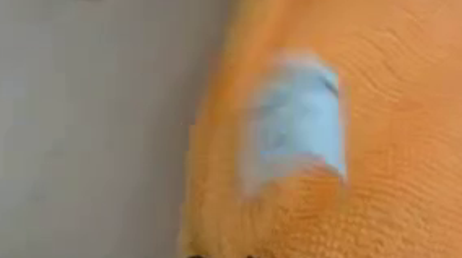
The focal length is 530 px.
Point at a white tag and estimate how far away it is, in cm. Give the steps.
Location: (296, 122)
Opposite edges: (246, 126), (340, 115)
Size in the image = √((340 − 246)² + (126 − 115)²) = 95 px
Physical size ≈ 2.1 cm
Depth = focal length × physical size / size in the image = 530 × 2.1 / 95 = 11.7 cm
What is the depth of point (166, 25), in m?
0.140
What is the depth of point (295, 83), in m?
0.117
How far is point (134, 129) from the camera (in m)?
0.125
